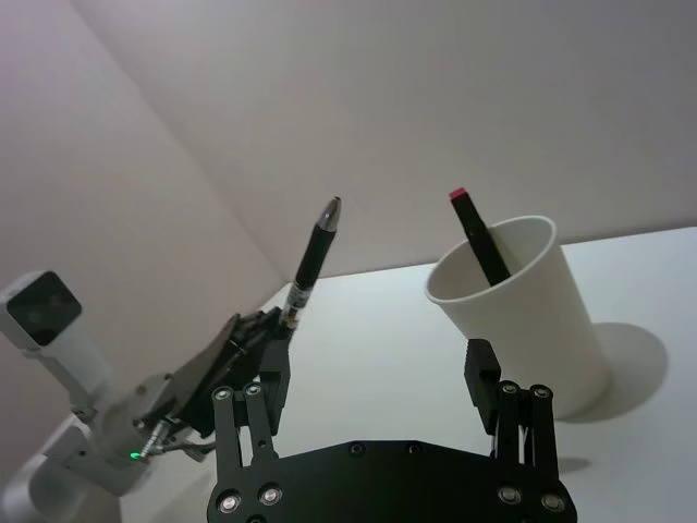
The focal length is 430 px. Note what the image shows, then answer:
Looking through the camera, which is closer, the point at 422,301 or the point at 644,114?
the point at 644,114

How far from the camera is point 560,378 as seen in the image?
0.25m

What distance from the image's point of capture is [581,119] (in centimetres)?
36.7

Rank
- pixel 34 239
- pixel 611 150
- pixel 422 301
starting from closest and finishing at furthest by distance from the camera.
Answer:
pixel 611 150
pixel 422 301
pixel 34 239

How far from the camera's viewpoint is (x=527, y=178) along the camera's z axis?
0.44 m

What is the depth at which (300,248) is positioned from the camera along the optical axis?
0.91 m

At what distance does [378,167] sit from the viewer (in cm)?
58.2

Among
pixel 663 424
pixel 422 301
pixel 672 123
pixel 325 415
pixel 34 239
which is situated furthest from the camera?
pixel 34 239

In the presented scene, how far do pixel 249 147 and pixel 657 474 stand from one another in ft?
2.38

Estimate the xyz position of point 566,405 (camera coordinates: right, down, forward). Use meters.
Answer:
(0.134, 0.089, 0.262)

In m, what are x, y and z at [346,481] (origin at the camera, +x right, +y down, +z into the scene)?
(-0.001, 0.056, 0.108)

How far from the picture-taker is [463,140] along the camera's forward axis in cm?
46.2

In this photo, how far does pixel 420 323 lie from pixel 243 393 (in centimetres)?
36.9

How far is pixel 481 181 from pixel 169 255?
67.4cm

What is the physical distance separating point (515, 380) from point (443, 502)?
18.3 centimetres

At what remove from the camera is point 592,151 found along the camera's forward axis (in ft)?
1.24

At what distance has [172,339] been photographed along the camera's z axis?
88.3 centimetres

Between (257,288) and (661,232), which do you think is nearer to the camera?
(661,232)

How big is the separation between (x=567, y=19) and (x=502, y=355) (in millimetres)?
264

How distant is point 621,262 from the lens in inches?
14.74

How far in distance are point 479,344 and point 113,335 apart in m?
0.82

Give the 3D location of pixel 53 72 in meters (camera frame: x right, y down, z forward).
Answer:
(-0.546, -0.349, 0.780)

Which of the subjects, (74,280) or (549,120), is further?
(74,280)
